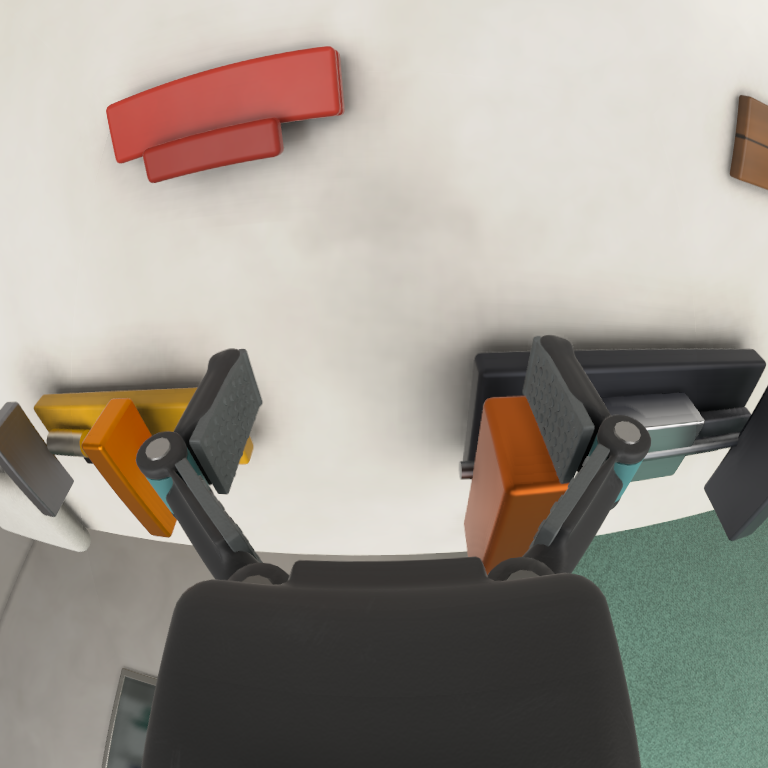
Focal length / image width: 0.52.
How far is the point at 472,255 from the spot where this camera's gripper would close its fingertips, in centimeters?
8.7

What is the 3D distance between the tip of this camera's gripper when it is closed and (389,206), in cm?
8.4

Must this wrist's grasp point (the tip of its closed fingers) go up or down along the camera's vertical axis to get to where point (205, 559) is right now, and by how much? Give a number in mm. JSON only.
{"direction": "down", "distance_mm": 45}

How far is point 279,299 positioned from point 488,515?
0.484 ft

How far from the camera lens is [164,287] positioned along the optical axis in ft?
0.64

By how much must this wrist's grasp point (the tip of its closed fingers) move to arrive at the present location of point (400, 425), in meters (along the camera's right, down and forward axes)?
(0.009, 0.032, 0.123)

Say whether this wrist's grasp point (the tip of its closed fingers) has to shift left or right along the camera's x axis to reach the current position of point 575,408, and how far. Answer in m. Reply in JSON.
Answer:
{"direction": "right", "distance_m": 0.049}

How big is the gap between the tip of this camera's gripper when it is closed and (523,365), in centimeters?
9.1

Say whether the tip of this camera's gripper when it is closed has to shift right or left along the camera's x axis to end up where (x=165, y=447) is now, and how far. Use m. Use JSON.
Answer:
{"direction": "left", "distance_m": 0.059}

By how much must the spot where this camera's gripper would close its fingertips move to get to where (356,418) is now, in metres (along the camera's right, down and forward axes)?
(-0.020, 0.028, 0.119)

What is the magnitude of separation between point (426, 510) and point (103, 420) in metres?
0.25

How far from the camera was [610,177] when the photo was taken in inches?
6.08

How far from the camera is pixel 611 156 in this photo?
14.8cm

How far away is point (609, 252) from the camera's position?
180 millimetres

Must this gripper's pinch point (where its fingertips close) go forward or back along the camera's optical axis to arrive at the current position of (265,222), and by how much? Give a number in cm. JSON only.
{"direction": "forward", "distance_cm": 3.9}

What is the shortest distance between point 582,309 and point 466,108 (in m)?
0.12

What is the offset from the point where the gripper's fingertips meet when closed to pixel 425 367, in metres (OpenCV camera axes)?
(0.022, -0.004, 0.093)

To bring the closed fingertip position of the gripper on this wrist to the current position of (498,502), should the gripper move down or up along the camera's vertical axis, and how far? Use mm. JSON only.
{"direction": "down", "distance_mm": 50}

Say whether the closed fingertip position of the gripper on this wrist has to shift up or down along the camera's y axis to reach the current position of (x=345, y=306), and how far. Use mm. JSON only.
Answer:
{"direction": "up", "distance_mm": 35}

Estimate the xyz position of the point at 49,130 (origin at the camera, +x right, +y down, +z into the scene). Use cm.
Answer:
(-18.0, -13.7, 12.9)
